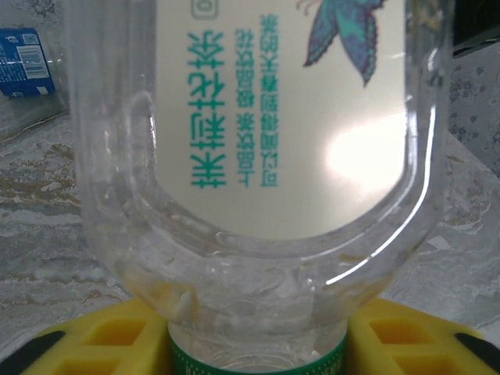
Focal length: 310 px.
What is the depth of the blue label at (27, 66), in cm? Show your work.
Actual size ≈ 6.4 cm
Edge pixels: (27, 28), (27, 95)
Size in pixels = 95 - 28 = 67 px
Depth = focal length × actual size / size in pixels = 310 × 6.4 / 67 = 29.6 cm
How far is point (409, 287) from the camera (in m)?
0.353
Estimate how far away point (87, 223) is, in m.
0.281
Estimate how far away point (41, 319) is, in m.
0.238
